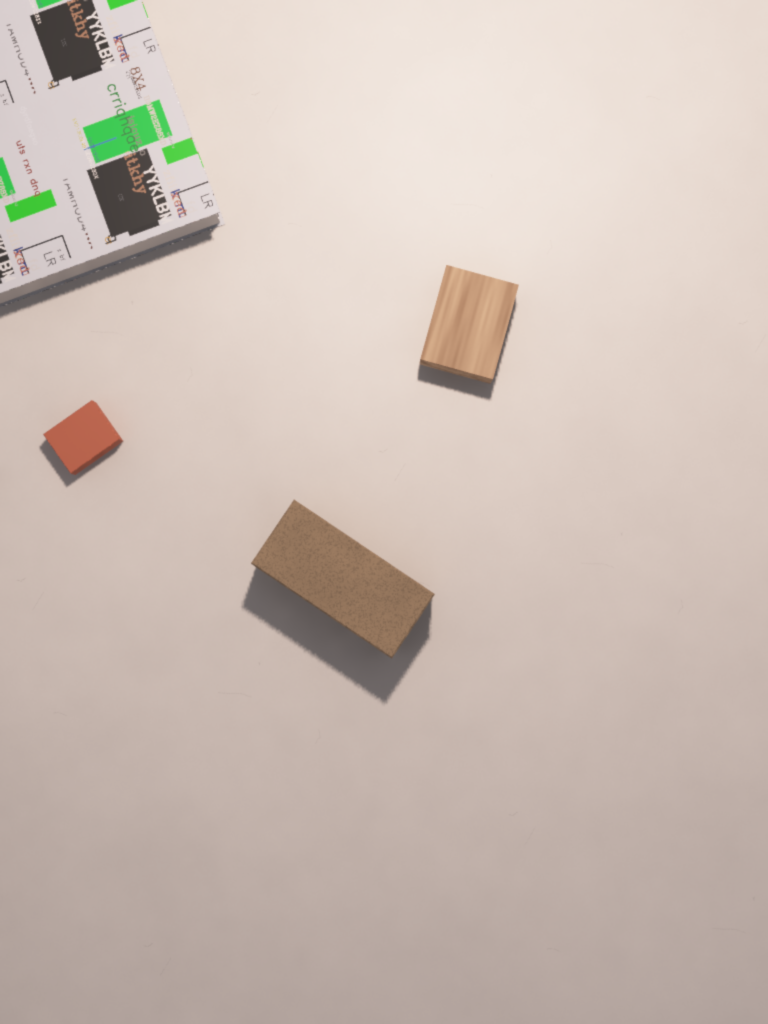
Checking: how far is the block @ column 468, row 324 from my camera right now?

749 millimetres.

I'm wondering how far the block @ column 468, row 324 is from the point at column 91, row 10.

245 millimetres.

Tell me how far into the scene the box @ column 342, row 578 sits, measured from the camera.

727 millimetres.

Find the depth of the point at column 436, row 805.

759 millimetres.

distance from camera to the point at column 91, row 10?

747 millimetres.

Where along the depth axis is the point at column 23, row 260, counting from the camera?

743 millimetres.

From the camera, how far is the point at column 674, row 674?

762 millimetres.

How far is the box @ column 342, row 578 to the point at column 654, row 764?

187 millimetres.

